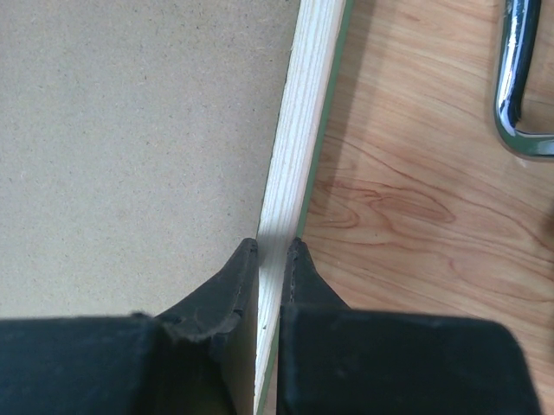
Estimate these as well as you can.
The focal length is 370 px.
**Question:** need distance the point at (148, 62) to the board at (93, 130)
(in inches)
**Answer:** It's about 1.6 inches.

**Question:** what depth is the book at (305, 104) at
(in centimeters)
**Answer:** 13.4 centimeters.

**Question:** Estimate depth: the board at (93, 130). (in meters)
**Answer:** The camera is 0.168 meters from the board at (93, 130).

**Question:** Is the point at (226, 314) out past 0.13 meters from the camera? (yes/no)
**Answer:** No.

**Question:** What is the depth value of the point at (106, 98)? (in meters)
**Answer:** Looks like 0.164 meters.

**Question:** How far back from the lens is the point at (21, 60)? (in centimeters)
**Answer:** Looks like 16.9 centimeters.

